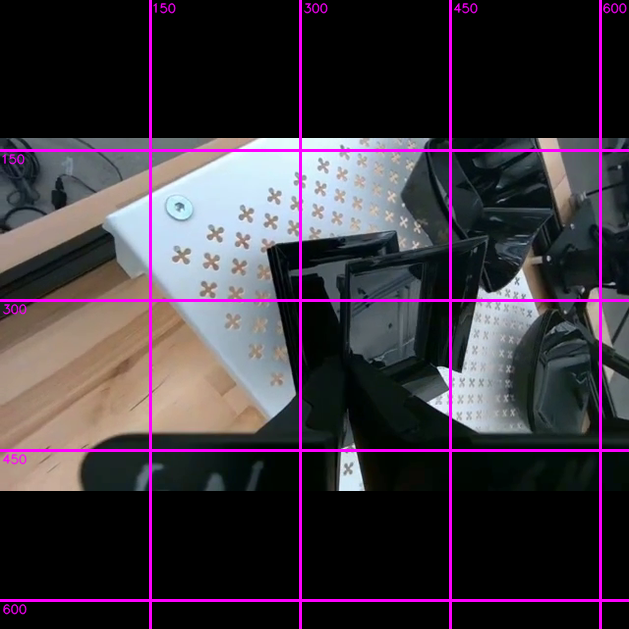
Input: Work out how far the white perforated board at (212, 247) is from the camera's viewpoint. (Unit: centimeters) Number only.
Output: 12.4
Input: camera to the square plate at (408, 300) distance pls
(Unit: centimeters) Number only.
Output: 12.0
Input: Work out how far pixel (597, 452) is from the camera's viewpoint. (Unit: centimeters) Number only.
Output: 3.4
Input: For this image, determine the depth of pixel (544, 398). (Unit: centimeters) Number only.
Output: 21.8
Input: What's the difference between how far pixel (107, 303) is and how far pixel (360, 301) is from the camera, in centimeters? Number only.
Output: 10.7
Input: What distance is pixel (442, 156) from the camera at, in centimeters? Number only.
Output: 19.3
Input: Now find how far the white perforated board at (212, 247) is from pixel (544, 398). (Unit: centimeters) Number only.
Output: 23.5
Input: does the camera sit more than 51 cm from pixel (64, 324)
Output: Nope.
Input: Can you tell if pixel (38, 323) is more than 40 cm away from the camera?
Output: Nope.
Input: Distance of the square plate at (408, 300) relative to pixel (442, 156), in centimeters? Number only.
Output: 12.4
